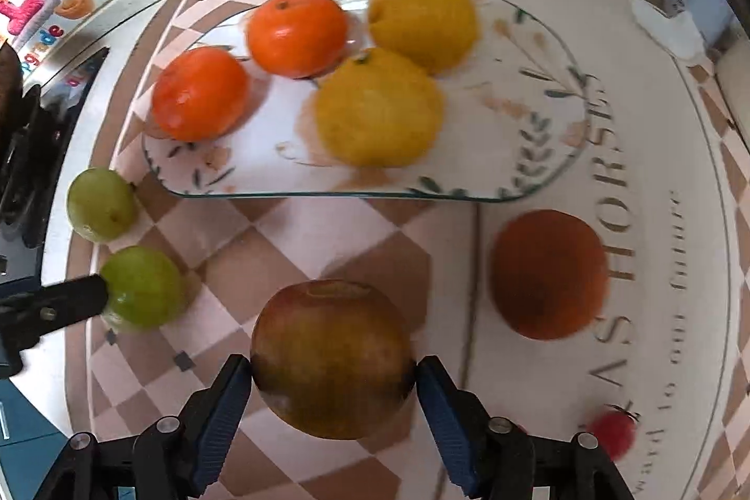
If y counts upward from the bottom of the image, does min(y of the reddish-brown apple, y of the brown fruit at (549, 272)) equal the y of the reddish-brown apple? yes
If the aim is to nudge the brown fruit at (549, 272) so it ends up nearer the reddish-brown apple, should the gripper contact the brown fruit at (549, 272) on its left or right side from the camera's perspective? right
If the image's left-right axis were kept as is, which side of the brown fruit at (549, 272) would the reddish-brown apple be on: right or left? left
